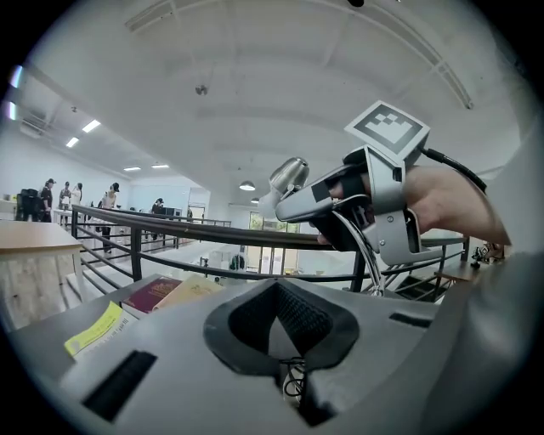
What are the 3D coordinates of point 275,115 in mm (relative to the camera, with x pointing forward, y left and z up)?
(2778, -69, 2577)

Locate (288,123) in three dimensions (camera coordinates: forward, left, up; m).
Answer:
(2.993, -0.414, 2.509)

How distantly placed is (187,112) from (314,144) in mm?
3786

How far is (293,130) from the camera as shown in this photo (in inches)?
127.23

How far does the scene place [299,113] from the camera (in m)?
2.616

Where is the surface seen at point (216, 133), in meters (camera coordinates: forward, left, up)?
(3.398, 1.763, 2.590)

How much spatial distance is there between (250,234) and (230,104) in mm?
3401

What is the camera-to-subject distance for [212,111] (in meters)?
2.561

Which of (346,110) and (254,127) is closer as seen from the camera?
(346,110)

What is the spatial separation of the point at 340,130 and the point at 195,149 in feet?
13.890

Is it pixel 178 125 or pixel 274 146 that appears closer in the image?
pixel 178 125

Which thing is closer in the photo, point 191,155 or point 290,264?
point 191,155

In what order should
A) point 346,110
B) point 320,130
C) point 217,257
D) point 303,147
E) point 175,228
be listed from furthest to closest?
point 217,257 > point 303,147 > point 320,130 > point 346,110 > point 175,228

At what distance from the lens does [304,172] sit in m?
0.204

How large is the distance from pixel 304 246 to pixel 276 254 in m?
8.160

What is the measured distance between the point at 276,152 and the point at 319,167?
197.4cm

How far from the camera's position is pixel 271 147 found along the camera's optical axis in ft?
13.371

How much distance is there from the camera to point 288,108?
250.0 centimetres

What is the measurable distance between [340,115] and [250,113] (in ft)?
7.312

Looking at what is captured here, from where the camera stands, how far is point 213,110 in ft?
8.340

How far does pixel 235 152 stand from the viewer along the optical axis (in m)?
4.423

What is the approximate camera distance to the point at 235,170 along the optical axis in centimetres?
571.3

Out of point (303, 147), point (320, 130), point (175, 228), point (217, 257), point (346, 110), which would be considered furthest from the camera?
point (217, 257)
